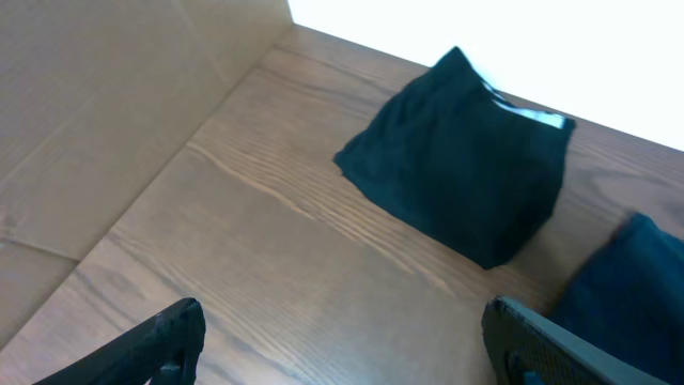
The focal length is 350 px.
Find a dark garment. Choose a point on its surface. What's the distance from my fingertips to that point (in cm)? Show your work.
Where the fingertips would meet: at (340, 316), depth ≈ 9.5 cm
Dark garment: at (454, 162), depth ≈ 50.3 cm
Forward = object depth - fingertip depth = 50.3 - 9.5 = 40.8 cm
Right of the fingertips ≈ 16.1 cm
Down from the fingertips ≈ -7.9 cm
Distance = √(forward² + right² + down²) = √(40.8² + 16.1² + (-7.9)²) = 44.6 cm
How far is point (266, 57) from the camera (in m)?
0.697
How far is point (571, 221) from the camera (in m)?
0.475
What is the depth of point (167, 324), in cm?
7.7
